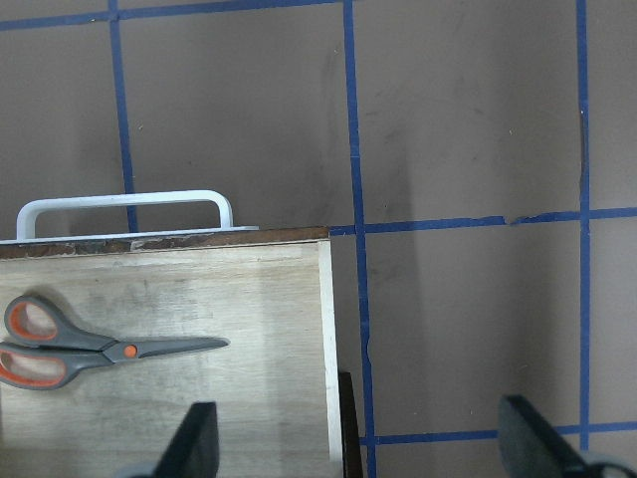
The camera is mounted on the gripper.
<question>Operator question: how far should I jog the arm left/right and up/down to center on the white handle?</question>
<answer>left by 0.246 m, up by 0.046 m</answer>
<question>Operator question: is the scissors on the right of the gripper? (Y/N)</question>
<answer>N</answer>
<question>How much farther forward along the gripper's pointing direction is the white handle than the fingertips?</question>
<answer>0.205 m</answer>
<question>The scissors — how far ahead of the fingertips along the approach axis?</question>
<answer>0.221 m</answer>
